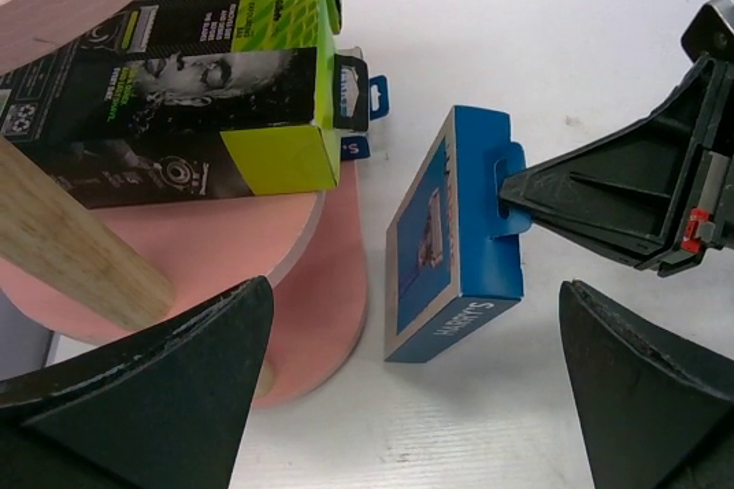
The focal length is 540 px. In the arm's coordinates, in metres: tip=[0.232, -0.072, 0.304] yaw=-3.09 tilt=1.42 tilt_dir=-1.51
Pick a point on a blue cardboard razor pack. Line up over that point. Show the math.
Blue cardboard razor pack: pixel (455, 276)
Spot straight below the gripper: (438, 450)
Offset right in the picture ~ 0.011 m
Offset up in the picture ~ 0.052 m
Picture right, in the arm's axes = (cos(yaw), sin(yaw)) = (cos(-3.09), sin(-3.09)) = (-0.999, -0.052)
Picture up, in the arm's axes = (-sin(yaw), cos(yaw)) = (0.052, -0.999)
Move = offset right * picture right + offset up * picture up = 0.011 * (-0.999, -0.052) + 0.052 * (0.052, -0.999) = (-0.008, -0.053) m
Target = tip + move = (0.232, -0.072) + (-0.008, -0.053) = (0.224, -0.125) m
Distance to move = sqrt((-0.008)**2 + (-0.053)**2) = 0.054 m
Lined up before moving (within 0.02 m)? 0.054 >= 0.02, so no
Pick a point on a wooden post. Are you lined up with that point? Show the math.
Wooden post: pixel (52, 240)
Spot straight below the gripper: (438, 450)
Offset right in the picture ~ -0.126 m
Offset up in the picture ~ 0.025 m
Picture right, in the arm's axes = (cos(yaw), sin(yaw)) = (cos(-3.09), sin(-3.09)) = (-0.999, -0.052)
Picture up, in the arm's axes = (-sin(yaw), cos(yaw)) = (0.052, -0.999)
Move = offset right * picture right + offset up * picture up = -0.126 * (-0.999, -0.052) + 0.025 * (0.052, -0.999) = (0.127, -0.018) m
Target = tip + move = (0.232, -0.072) + (0.127, -0.018) = (0.359, -0.090) m
Distance to move = sqrt(0.127**2 + (-0.018)**2) = 0.128 m
Lined up (within 0.02 m)? 0.128 >= 0.02, so no
